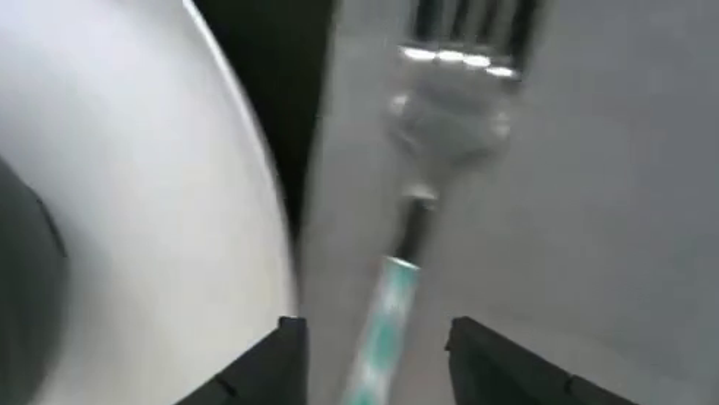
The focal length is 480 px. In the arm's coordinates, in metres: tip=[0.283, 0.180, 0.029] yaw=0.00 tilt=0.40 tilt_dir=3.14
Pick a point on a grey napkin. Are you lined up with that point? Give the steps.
Grey napkin: at (608, 221)
Going straight down, the gripper lands at: (427, 284)
Gap right in the picture ~ 0.043 m
Gap up in the picture ~ 0.024 m
Picture right, in the arm's axes = (cos(yaw), sin(yaw)) = (cos(0.00), sin(0.00)) = (1.000, 0.000)
Picture up, in the arm's axes = (-sin(yaw), cos(yaw)) = (0.000, 1.000)
Move = gap right * picture right + gap up * picture up = 0.043 * (1.000, 0.000) + 0.024 * (0.000, 1.000) = (0.043, 0.024) m
New position = tip + move = (0.283, 0.180) + (0.043, 0.024) = (0.326, 0.204) m
Length of the move = sqrt(0.043**2 + 0.024**2) = 0.049 m
Lined up (within 0.02 m)? 0.049 >= 0.02, so no
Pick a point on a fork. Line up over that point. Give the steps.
Fork: at (383, 320)
Going straight down, the gripper lands at: (427, 284)
Gap right in the picture ~ -0.013 m
Gap up in the picture ~ -0.014 m
Picture right, in the arm's axes = (cos(yaw), sin(yaw)) = (cos(0.00), sin(0.00)) = (1.000, 0.000)
Picture up, in the arm's axes = (-sin(yaw), cos(yaw)) = (0.000, 1.000)
Move = gap right * picture right + gap up * picture up = -0.013 * (1.000, 0.000) + (-0.014) * (0.000, 1.000) = (-0.013, -0.014) m
New position = tip + move = (0.283, 0.180) + (-0.013, -0.014) = (0.270, 0.166) m
Length of the move = sqrt((-0.013)**2 + (-0.014)**2) = 0.019 m
Lined up before the move (within 0.02 m)? 0.019 < 0.02, so yes
